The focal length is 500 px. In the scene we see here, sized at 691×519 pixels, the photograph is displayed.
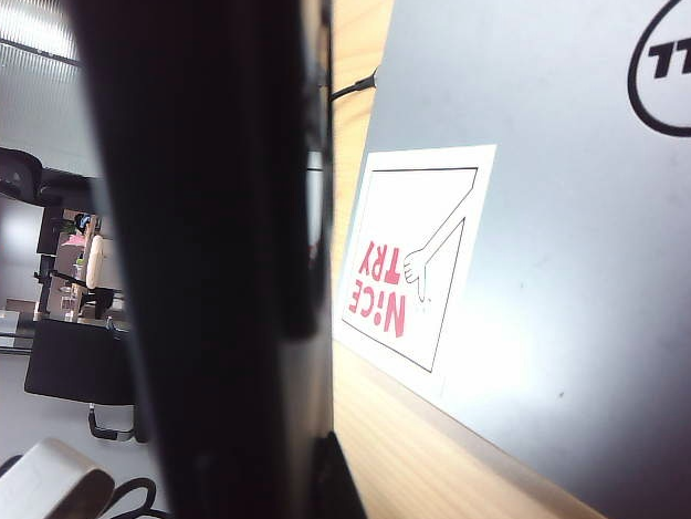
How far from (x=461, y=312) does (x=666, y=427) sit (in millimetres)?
74

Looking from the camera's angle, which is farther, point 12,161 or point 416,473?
point 12,161

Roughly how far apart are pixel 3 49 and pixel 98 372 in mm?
2972

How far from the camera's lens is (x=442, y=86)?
20.7cm

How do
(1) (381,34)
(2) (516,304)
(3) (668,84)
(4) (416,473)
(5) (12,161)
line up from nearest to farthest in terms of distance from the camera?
(3) (668,84)
(2) (516,304)
(4) (416,473)
(1) (381,34)
(5) (12,161)

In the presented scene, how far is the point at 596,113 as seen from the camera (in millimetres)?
140

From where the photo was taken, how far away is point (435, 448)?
20.8 centimetres

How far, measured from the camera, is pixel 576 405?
0.13 meters

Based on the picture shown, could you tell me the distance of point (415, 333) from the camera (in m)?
0.20

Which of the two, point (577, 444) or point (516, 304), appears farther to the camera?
point (516, 304)

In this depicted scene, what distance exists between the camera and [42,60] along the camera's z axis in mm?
4074

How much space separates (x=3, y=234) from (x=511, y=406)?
16.652 feet

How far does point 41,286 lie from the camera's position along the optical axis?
4411 millimetres

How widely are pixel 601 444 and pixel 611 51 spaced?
10.5 cm

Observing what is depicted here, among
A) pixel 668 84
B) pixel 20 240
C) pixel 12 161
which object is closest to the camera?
pixel 668 84

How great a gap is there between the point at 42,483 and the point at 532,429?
141 millimetres

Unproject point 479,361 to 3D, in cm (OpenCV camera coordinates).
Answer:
(4.4, 3.4, 16.6)

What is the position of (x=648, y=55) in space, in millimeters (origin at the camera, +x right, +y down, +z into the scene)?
(78, -52, 129)

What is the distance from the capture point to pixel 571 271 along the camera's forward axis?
140 millimetres

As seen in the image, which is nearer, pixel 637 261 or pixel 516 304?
pixel 637 261

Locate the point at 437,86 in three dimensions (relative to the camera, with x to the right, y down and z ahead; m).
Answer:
(0.038, -0.072, 0.210)

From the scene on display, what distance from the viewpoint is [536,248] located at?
15.1cm

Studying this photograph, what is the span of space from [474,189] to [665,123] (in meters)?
0.07
